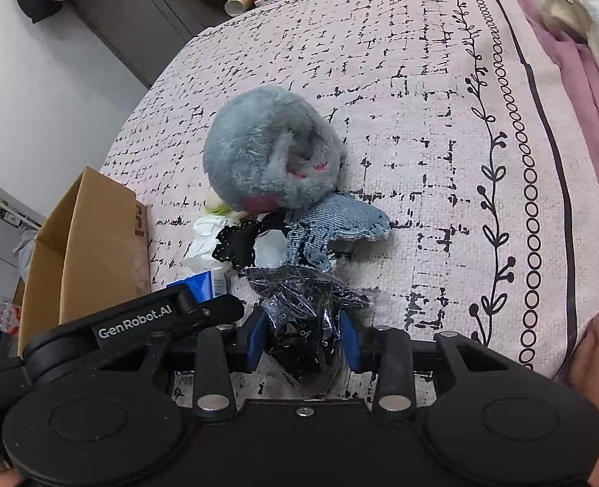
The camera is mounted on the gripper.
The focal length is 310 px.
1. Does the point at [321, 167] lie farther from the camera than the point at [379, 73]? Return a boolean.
False
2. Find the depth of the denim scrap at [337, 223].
17.2 centimeters.
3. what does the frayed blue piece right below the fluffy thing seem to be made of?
it looks like it's made of denim.
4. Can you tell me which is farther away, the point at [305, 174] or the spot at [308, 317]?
The point at [305, 174].
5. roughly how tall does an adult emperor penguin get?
about 1.1 to 1.2 metres
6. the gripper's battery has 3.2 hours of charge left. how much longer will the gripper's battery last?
it has 3.2 hours of charge left.
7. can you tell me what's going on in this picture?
a black gripper with blue tips is holding some shiny black plastic over a pale patterned cloth. just beyond it there's a fluffy grey-blue item, a piece of frayed denim and some crumpled white and black bits. an open cardboard box sits off to the left.
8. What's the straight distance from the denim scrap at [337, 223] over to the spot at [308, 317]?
6.0 centimeters.
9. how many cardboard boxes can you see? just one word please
one
